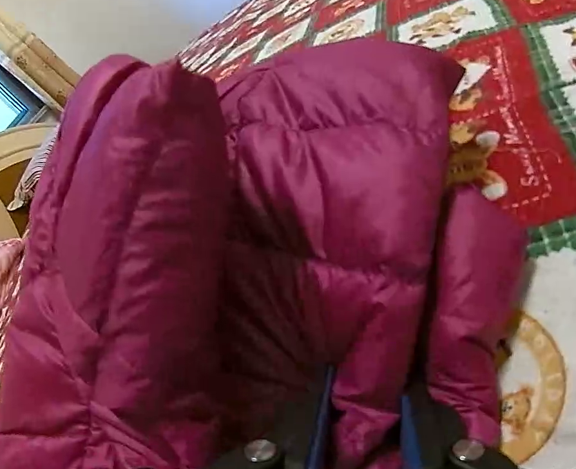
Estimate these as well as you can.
which one closer to camera, the spot at x=287, y=433 or the spot at x=261, y=277? Answer: Pretty sure it's the spot at x=287, y=433.
So is the spot at x=185, y=307 further from the camera than 4 cm, would you say? Answer: Yep
how much behind the spot at x=463, y=279 is the spot at x=374, y=63 Answer: My estimate is 2.9 cm.
What is the distance between the camera and the spot at x=186, y=418? Answer: 9.9 cm, roughly.
Say whether the spot at x=505, y=37 is located less than 30 cm from the camera that shot this. Answer: Yep
Give the 3D distance separating the spot at x=505, y=37 and the spot at x=185, y=307. Answer: About 21.2 cm.
